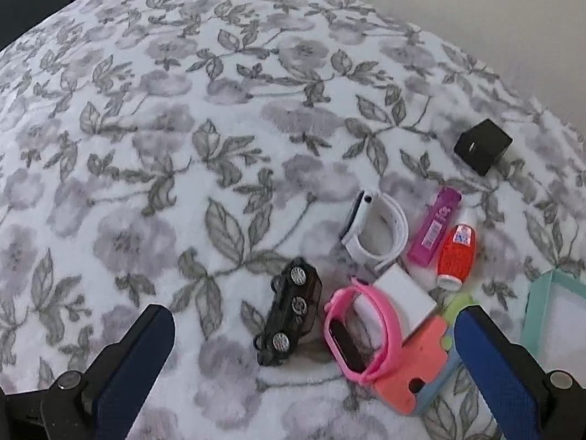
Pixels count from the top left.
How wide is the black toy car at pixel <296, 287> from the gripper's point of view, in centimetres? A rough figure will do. 3cm, roughly.
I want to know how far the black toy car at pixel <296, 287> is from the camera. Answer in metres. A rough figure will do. Approximately 0.22m.
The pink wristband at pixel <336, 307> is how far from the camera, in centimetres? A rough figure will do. About 22cm from the camera.
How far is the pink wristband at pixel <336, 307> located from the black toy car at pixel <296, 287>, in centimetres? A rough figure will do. About 3cm.
